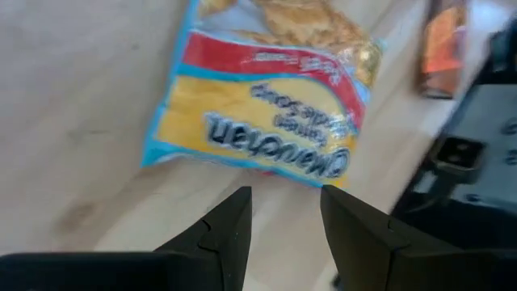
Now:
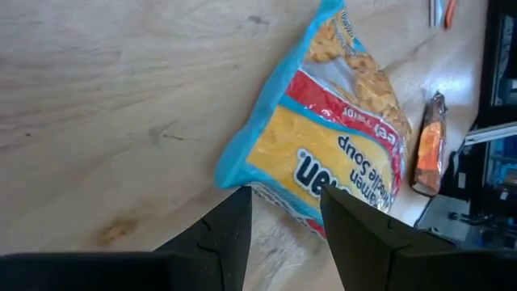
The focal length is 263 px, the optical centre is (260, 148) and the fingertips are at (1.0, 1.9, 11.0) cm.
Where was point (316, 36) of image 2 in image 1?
out of view
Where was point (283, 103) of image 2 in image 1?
[182, 73]
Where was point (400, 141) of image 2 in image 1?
[344, 65]
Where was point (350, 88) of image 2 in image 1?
[262, 27]
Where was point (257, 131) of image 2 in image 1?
[161, 108]
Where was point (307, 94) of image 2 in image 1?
[206, 55]
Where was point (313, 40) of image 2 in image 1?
out of view
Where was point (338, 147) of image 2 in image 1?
[252, 98]
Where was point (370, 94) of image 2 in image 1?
[287, 27]
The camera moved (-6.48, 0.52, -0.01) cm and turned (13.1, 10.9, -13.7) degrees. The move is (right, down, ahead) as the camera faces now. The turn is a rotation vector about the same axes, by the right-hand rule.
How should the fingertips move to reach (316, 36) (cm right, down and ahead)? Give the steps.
Same point in image 1: out of view, so can't triangulate
Depth ≈ 12.9 cm
Right of the camera = (x - centre x) * depth / focal length = (316 - 260) * 12.9 / 263 = 2.7 cm
Down from the camera = (y - centre y) * depth / focal length = (36 - 148) * 12.9 / 263 = -5.5 cm
Offset = (right, down, depth) - fingertips = (2.7, -5.5, 12.9) - (1.0, 1.9, 11.0) = (1.7, -7.4, 1.9) cm
If I closed now, would that point be between the fingertips? no
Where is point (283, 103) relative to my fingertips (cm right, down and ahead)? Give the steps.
Same point in image 1: (182, 73)
Lens distortion: small
With the camera's turn undone = (182, 73) rotated by (-13.1, -10.9, 13.7) degrees = (143, 109)
Parallax in x = 143 - 283 = -140 px
Pixels from centre = 143 - 260 = -117 px
Depth = (focal length * move right - pixels from centre * move ahead) / parallax = (263 * (-6.48) - (-117) * (-0.01)) / (-140) = (-1704.24 - 1.17) / (-140) = -1705.41 / (-140) = 12.2 cm
Right of the camera = (x - centre x) * depth / focal length = (283 - 260) * 12.2 / 263 = 1.1 cm
Down from the camera = (y - centre y) * depth / focal length = (103 - 148) * 12.2 / 263 = -2.1 cm
Offset = (right, down, depth) - fingertips = (1.1, -2.1, 12.2) - (1.0, 1.9, 11.0) = (0.1, -4.0, 1.2) cm
If I closed now, would that point be between the fingertips? no
